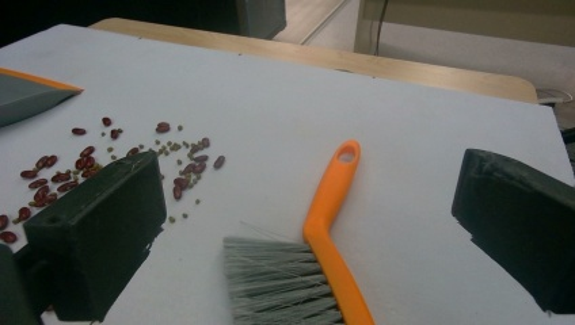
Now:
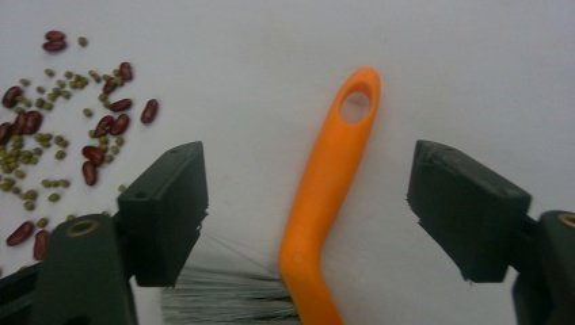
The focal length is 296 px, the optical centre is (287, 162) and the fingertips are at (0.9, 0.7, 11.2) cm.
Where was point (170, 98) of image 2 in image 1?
[232, 156]
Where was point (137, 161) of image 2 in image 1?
[207, 188]
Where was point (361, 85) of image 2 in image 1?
[349, 147]
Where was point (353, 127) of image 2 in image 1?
[346, 165]
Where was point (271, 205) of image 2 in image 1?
[296, 211]
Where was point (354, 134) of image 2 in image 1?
[347, 168]
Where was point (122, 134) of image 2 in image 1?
[200, 173]
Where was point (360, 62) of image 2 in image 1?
[348, 137]
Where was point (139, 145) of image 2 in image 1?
[210, 179]
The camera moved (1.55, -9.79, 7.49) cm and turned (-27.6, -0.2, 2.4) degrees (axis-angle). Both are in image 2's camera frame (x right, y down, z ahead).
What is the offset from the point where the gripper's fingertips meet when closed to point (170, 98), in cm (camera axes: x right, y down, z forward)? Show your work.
Match in image 1: (232, 156)
Lens distortion: small
With the camera's turn undone = (232, 156) rotated by (27.6, 0.2, -2.4) degrees = (222, 2)
Parallax in y = 2 - 98 = -96 px
Pixels from centre = 2 - 162 = -160 px
Depth = (focal length * move down - pixels from centre * move ahead) / parallax = (296 * (-9.79) - (-160) * 7.49) / (-96) = (-2897.84 - (-1198.4)) / (-96) = -1699.44 / (-96) = 17.7 cm
Right of the camera = (x - centre x) * depth / focal length = (170 - 287) * 17.7 / 296 = -7.0 cm
Down from the camera = (y - centre y) * depth / focal length = (98 - 162) * 17.7 / 296 = -3.8 cm
Offset = (right, down, depth) - fingertips = (-7.0, -3.8, 17.7) - (0.9, 0.7, 11.2) = (-7.9, -4.5, 6.5) cm
Between the fingers? no
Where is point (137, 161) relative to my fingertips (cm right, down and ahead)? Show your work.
Match in image 1: (207, 188)
Lens distortion: small
With the camera's turn undone = (207, 188) rotated by (27.6, 0.2, -2.4) degrees = (200, 43)
Parallax in y = 43 - 161 = -118 px
Pixels from centre = 43 - 162 = -119 px
Depth = (focal length * move down - pixels from centre * move ahead) / parallax = (296 * (-9.79) - (-119) * 7.49) / (-118) = (-2897.84 - (-891.31)) / (-118) = -2006.53 / (-118) = 17.0 cm
Right of the camera = (x - centre x) * depth / focal length = (137 - 287) * 17.0 / 296 = -8.6 cm
Down from the camera = (y - centre y) * depth / focal length = (161 - 162) * 17.0 / 296 = -0.1 cm
Offset = (right, down, depth) - fingertips = (-8.6, -0.1, 17.0) - (0.9, 0.7, 11.2) = (-9.5, -0.8, 5.8) cm
Between the fingers? no
